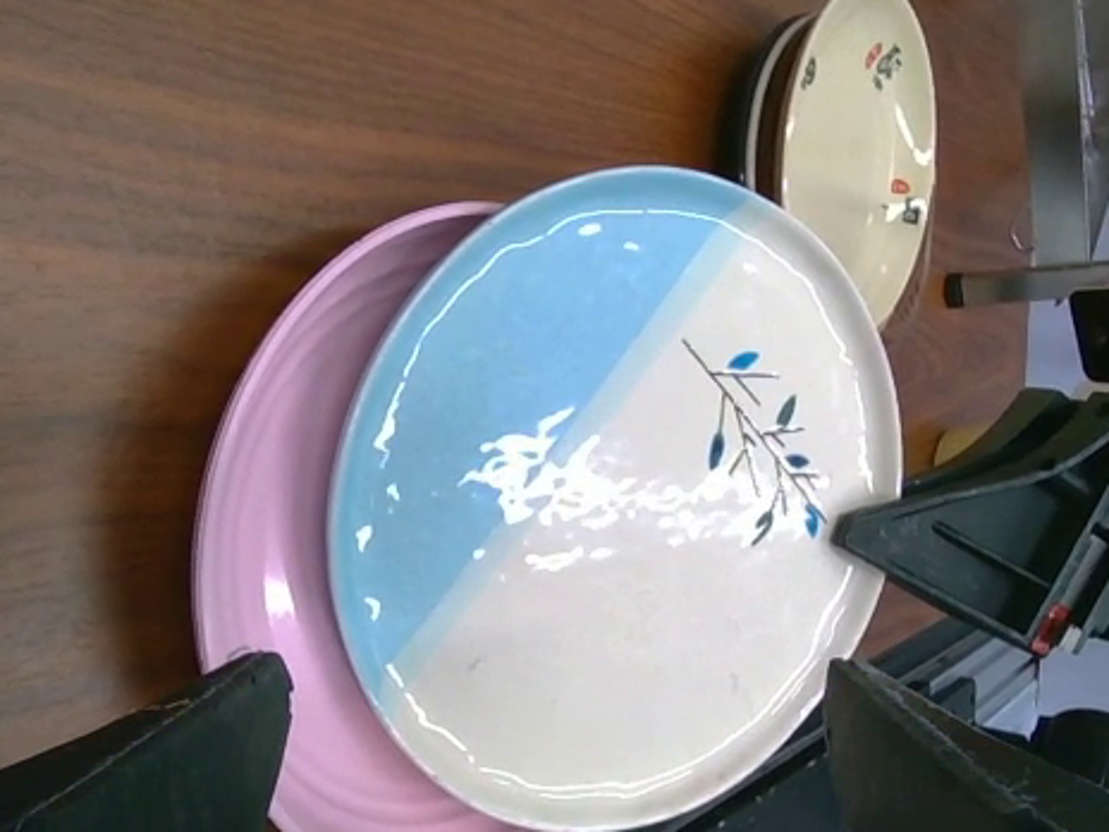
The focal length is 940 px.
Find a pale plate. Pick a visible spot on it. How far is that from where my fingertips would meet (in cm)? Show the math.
Where the fingertips would meet: at (554, 668), depth: about 14.8 cm
Pale plate: at (620, 417), depth: about 29.0 cm
Forward = object depth - fingertip depth = 29.0 - 14.8 = 14.2 cm
Right of the fingertips: about 1.3 cm
Down from the fingertips: about -5.5 cm
Straight-line distance = sqrt(forward^2 + right^2 + down^2) = sqrt(14.2^2 + 1.3^2 + (-5.5)^2) = 15.3 cm
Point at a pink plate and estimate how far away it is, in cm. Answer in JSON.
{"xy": [354, 804], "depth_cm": 25.2}
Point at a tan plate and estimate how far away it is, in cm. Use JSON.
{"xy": [859, 113], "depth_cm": 42.9}
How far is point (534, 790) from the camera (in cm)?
28.3
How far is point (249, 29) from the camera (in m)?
0.23
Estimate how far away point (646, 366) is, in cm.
29.1
